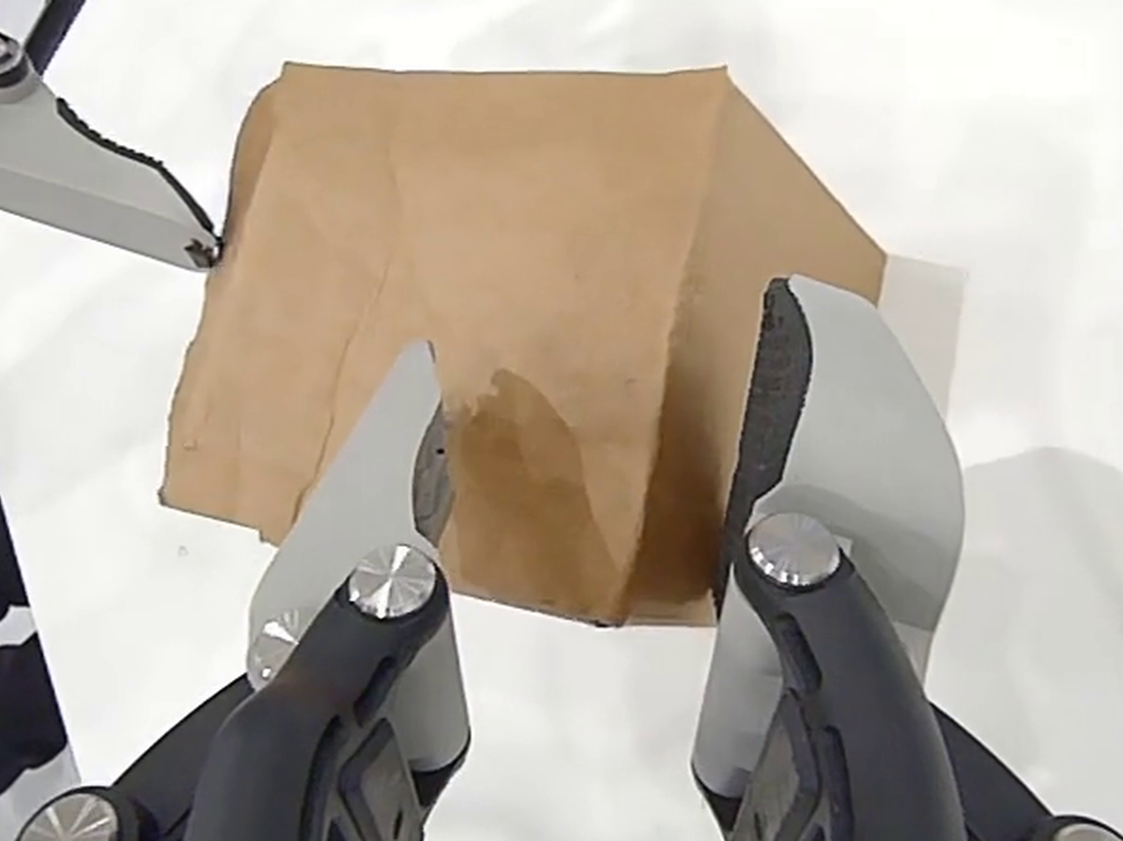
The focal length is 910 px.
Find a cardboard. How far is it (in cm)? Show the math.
Pixel: (583, 242)
Edges: (465, 590), (593, 75)
Size in pixels = √((593 − 465)² + (590 − 75)²) = 531 px
Actual size ≈ 7.6 cm
Distance = focal length × actual size ÷ size in pixels = 910 × 7.6 ÷ 531 = 13.0 cm
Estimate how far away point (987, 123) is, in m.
0.189
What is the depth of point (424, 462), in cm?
10.8
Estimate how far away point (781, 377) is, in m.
0.097
